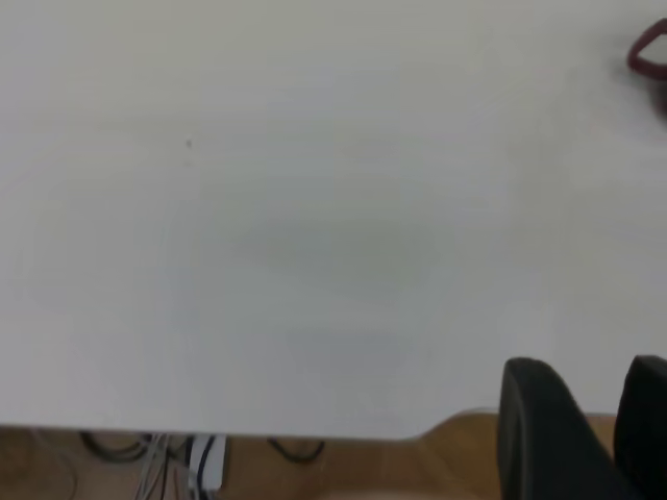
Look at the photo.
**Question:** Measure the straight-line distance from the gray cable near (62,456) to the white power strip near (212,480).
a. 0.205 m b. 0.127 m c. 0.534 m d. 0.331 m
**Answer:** d. 0.331 m

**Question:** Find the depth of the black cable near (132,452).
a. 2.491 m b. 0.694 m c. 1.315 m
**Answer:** c. 1.315 m

